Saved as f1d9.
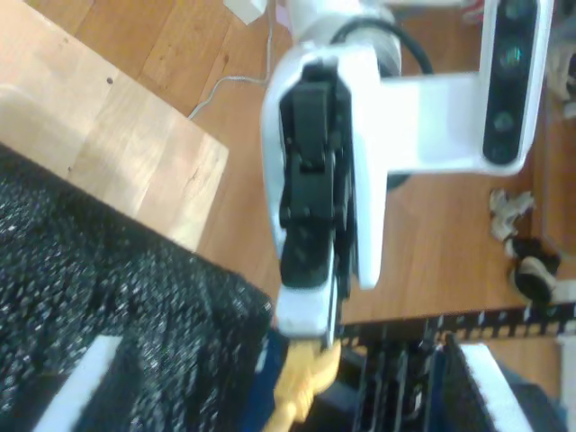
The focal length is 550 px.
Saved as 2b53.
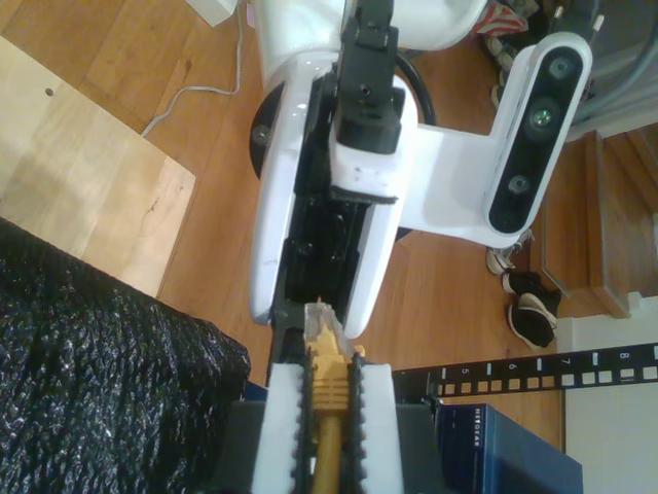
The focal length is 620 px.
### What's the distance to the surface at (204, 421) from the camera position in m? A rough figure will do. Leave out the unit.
0.55

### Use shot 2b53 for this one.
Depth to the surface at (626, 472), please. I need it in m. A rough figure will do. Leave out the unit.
2.81

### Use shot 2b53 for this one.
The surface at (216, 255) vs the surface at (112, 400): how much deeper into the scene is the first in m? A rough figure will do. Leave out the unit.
1.23

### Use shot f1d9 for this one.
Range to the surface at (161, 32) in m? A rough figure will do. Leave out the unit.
1.73

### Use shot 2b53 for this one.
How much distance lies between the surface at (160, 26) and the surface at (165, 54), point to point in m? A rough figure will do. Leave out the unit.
0.08

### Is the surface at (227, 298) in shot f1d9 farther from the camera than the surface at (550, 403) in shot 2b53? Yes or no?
no

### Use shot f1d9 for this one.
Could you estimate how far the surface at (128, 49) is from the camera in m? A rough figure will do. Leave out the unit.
1.63

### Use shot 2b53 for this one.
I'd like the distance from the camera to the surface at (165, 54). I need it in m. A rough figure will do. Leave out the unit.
1.79

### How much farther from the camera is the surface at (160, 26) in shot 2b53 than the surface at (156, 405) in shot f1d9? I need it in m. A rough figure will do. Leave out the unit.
1.30

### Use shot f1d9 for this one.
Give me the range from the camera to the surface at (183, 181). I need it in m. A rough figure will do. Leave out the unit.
0.68

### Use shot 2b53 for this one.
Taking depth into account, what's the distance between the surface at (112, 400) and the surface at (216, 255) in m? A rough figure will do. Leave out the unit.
1.24

